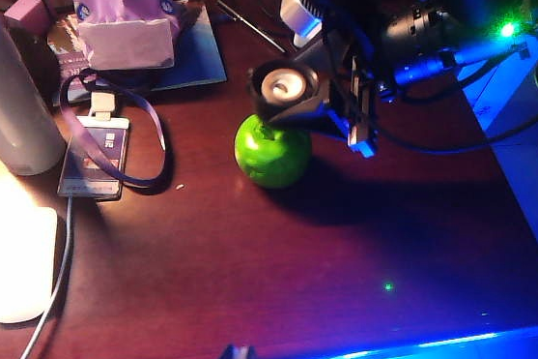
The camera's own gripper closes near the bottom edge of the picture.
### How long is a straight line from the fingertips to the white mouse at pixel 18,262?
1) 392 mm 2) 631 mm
1

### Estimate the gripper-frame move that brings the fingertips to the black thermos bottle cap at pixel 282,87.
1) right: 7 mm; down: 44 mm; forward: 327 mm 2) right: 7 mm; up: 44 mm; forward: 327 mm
1

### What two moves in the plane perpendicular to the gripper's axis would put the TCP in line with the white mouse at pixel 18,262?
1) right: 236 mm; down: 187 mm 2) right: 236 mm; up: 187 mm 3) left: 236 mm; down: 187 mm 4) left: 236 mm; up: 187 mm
3

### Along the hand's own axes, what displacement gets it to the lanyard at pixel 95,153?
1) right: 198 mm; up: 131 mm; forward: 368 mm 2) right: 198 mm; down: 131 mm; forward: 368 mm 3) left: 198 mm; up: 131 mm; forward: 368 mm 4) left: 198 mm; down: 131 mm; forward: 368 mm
4

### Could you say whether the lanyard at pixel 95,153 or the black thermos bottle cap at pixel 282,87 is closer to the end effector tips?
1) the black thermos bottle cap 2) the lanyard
1

